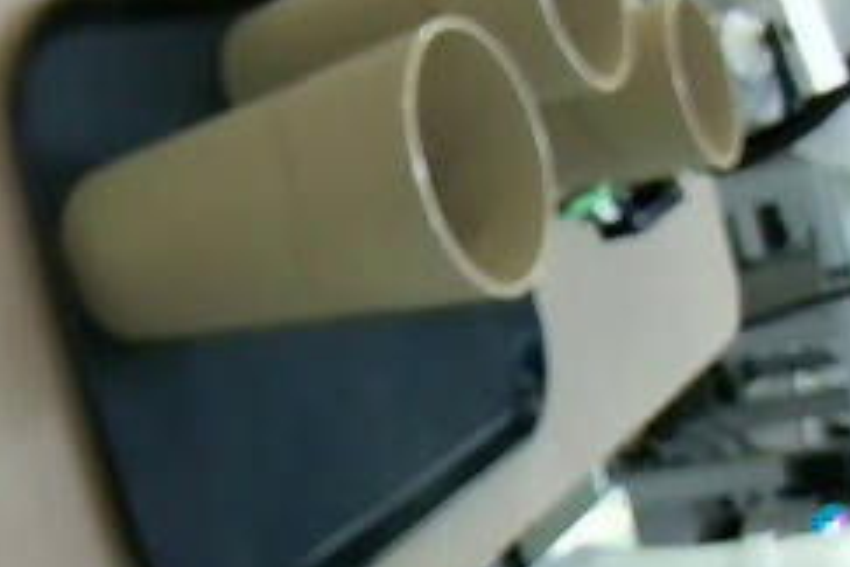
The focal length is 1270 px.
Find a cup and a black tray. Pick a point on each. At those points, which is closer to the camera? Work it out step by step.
Cup: at (383, 187), depth ≈ 35.3 cm
Black tray: at (274, 453), depth ≈ 52.2 cm
Compare the depths: 35.3 < 52.2
Closer: cup
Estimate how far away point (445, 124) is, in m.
0.42
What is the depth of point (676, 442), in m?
2.54
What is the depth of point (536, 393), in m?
0.69
